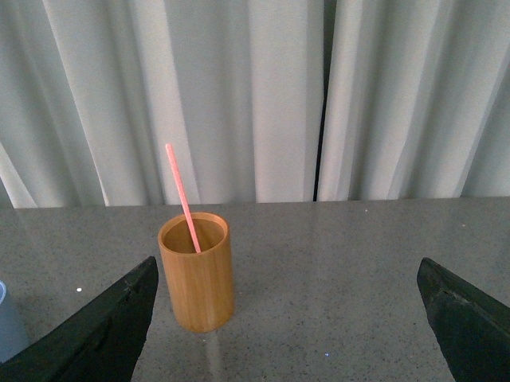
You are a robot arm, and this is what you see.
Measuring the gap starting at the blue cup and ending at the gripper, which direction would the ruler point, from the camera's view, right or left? right
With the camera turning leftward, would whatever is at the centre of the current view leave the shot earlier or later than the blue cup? earlier
